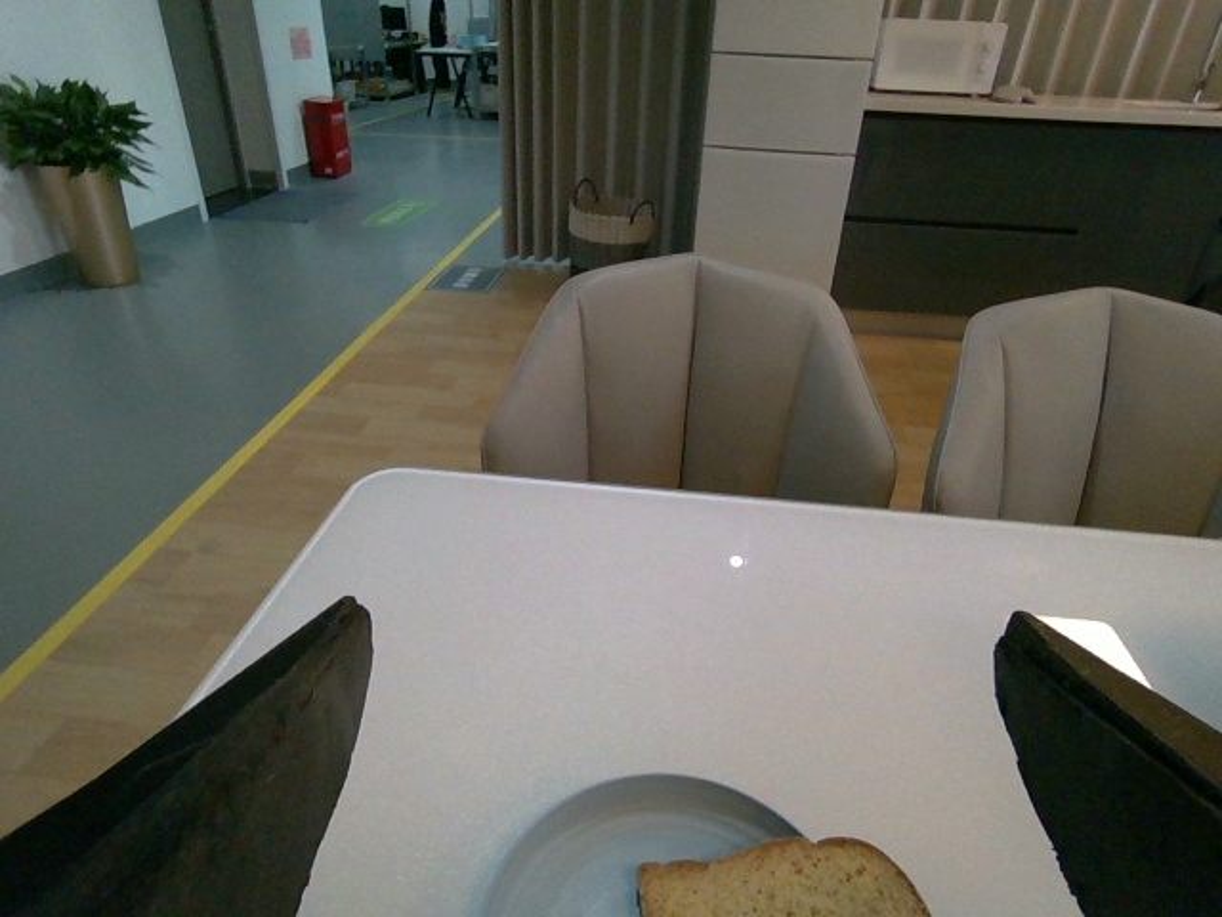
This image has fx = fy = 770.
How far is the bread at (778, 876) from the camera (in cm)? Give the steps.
Physical size ~ 14.0 cm
Endpoints: (638, 876), (905, 876)
Size in the image = 905 - 638 = 267 px
Depth = focal length * physical size / size in the image = 770 * 14.0 / 267 = 40.4 cm
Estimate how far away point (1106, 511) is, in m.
0.910
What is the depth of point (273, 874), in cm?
7.8
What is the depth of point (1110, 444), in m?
0.890
